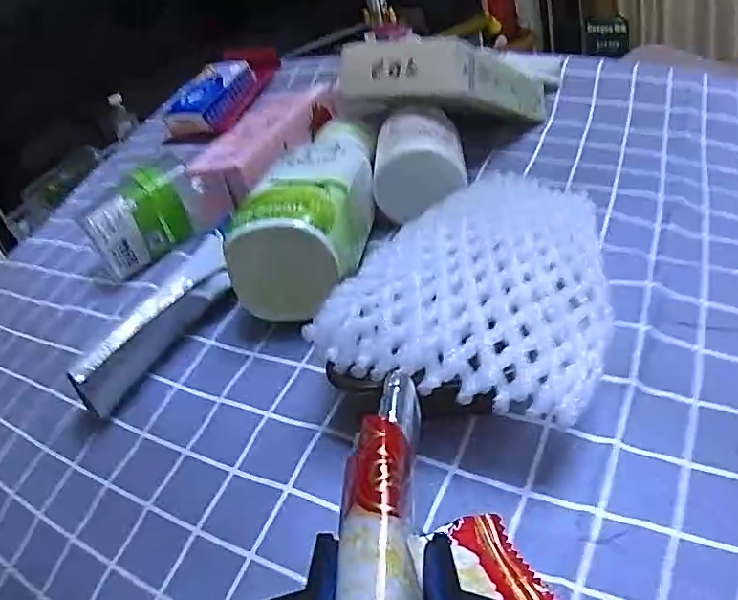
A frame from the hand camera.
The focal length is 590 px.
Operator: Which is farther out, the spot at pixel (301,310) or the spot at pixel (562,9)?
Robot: The spot at pixel (562,9) lies farther out.
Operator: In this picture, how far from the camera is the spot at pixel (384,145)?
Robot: The spot at pixel (384,145) sits about 11.7 inches away.
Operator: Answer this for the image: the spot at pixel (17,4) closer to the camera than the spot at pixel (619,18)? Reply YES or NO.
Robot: YES.
